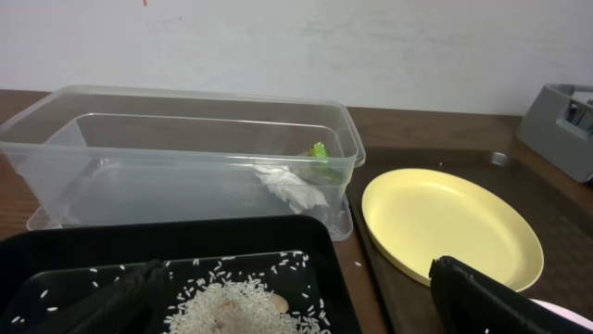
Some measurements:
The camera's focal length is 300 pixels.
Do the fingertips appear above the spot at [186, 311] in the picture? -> Yes.
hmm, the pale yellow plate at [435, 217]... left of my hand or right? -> Right.
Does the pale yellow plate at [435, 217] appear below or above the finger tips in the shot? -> Above.
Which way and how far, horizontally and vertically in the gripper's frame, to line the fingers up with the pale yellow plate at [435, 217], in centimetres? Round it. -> 16 cm to the right, 13 cm down.
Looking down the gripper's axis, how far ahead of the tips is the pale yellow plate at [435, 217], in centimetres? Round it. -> 22 cm.
